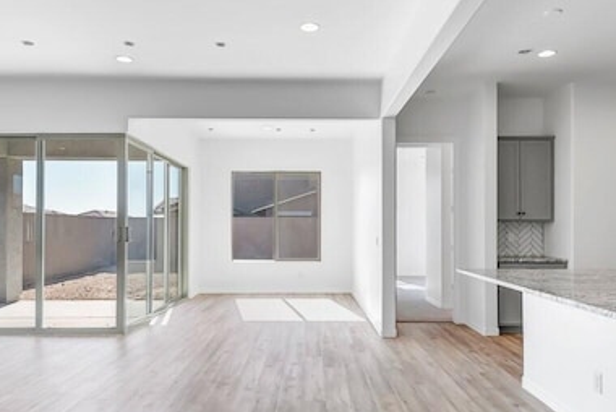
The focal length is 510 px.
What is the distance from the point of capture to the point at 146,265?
20.3 feet

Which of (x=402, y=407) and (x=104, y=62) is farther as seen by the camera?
(x=104, y=62)

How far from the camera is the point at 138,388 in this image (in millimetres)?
3654

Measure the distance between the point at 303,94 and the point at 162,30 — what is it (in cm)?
174

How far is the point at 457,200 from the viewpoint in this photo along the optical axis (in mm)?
6059

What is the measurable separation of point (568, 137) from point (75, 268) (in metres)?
5.59

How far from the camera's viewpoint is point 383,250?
5.43 meters

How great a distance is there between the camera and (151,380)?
3.85 meters

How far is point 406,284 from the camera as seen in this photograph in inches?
402

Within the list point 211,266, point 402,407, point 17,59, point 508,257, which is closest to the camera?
point 402,407

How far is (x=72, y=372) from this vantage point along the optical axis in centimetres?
406

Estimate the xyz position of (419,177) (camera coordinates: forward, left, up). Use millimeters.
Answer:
(11571, -2530, 628)

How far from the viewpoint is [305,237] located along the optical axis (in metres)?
9.16

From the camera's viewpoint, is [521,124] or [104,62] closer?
[104,62]

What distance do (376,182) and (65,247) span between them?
11.5 feet

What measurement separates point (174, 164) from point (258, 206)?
2.00m

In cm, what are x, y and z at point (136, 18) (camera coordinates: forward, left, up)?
(392, 129, 141)

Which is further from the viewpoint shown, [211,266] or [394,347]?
[211,266]

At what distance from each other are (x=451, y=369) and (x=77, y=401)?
2.86 metres

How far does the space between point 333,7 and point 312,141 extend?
5.38m

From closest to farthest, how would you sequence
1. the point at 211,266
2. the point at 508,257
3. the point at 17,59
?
1. the point at 17,59
2. the point at 508,257
3. the point at 211,266

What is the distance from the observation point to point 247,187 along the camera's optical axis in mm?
9142

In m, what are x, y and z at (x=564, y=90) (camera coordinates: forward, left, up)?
(5.61, -2.82, 1.26)
